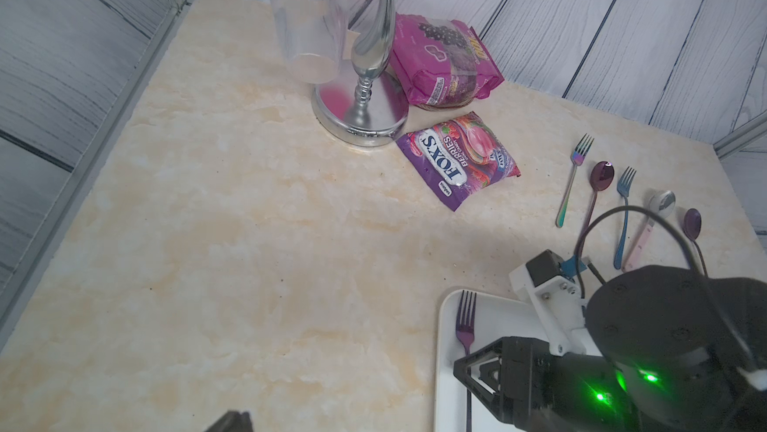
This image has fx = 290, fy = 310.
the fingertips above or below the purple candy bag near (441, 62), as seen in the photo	below
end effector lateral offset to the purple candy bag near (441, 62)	9.4 cm to the right
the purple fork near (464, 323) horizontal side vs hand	right
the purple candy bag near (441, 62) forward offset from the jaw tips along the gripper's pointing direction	42.2 cm
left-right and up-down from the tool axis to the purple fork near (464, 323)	10.2 cm to the right; 14.0 cm down
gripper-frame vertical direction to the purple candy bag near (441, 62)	up
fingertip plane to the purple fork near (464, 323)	20.3 cm
